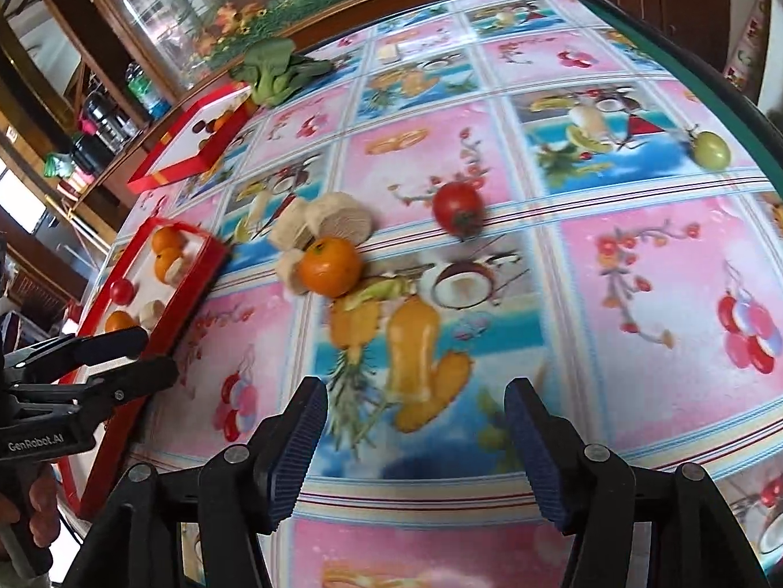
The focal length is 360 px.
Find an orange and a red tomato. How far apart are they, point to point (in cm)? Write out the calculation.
Orange: at (328, 267), depth ≈ 18.9 cm
Red tomato: at (457, 202), depth ≈ 18.4 cm
Gap across the image ≈ 7.7 cm
Depth gap = 18.9 - 18.4 = 0.5 cm
Distance = √(gap across the image² + depth gap²) = √(7.7² + 0.5²) = 7.7 cm
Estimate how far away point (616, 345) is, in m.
0.141
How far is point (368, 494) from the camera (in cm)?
14.0
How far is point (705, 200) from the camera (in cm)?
15.6
